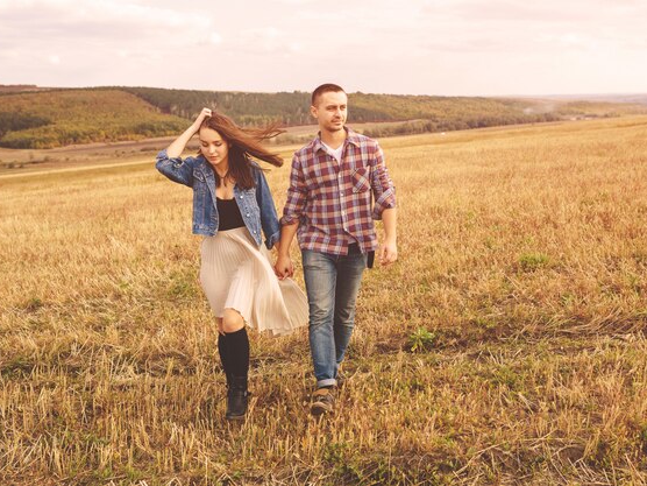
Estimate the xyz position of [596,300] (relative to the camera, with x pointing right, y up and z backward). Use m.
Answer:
(2.85, -0.60, -5.92)

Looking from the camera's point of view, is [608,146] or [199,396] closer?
[199,396]

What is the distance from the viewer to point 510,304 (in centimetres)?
619

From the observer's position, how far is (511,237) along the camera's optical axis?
9.06m

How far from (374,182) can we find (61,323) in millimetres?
4352

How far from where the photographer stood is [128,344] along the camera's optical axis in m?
5.94

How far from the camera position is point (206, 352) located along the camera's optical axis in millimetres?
5598

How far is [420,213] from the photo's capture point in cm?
1210

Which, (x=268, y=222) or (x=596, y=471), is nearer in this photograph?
(x=596, y=471)

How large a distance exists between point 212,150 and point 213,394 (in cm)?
201

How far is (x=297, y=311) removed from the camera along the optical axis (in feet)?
15.1

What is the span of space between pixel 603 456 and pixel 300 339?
3042 mm

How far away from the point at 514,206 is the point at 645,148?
15775 mm

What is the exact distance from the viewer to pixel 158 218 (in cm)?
1445

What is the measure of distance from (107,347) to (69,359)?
38cm

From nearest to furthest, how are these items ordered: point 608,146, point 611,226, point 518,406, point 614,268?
point 518,406
point 614,268
point 611,226
point 608,146

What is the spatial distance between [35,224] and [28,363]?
10.8 metres

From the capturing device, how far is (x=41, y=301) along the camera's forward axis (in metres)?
7.67

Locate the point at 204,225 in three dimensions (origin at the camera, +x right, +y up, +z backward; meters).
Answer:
(-0.88, 0.13, -4.19)

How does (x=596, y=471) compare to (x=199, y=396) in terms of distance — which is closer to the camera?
(x=596, y=471)

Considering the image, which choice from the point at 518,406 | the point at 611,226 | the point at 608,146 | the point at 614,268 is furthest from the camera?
the point at 608,146

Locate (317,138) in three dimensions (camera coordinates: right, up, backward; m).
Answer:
(-0.05, 0.79, -4.28)

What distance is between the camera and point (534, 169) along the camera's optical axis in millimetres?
19162
